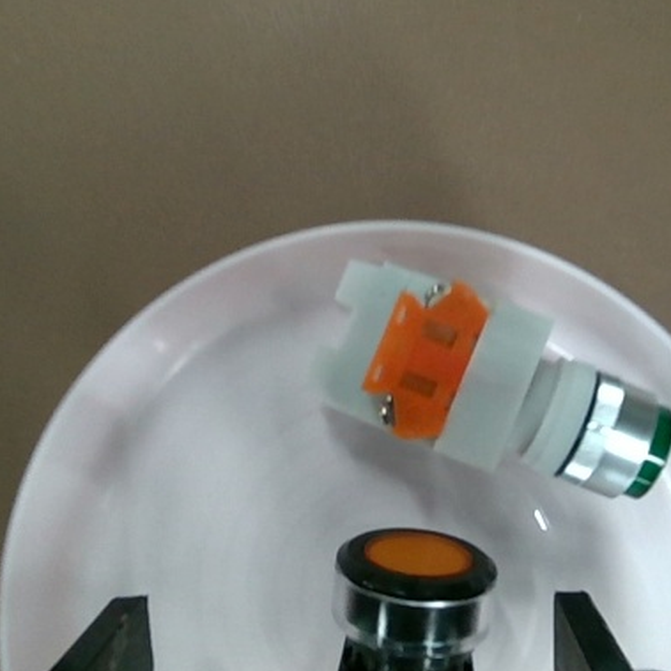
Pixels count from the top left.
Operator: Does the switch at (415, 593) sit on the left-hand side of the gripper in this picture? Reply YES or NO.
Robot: NO
